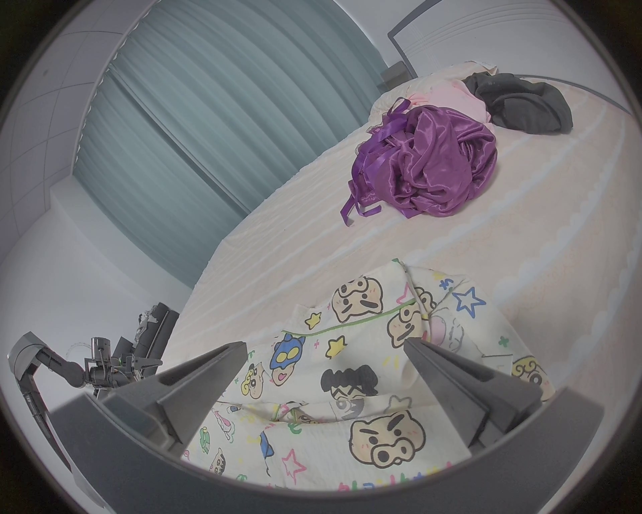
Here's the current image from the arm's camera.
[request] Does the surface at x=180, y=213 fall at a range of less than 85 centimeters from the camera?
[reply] nope
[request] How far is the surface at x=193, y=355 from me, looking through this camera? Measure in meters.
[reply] Its depth is about 0.370 meters.
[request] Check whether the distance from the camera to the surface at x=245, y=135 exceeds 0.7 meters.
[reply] yep
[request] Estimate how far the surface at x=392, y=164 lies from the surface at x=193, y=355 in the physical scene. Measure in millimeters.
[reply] Around 614 millimeters.
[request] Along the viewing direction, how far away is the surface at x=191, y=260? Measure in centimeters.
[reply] Depth: 181.0 centimeters.
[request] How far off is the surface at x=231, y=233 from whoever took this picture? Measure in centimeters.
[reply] I'd say 127.0 centimeters.
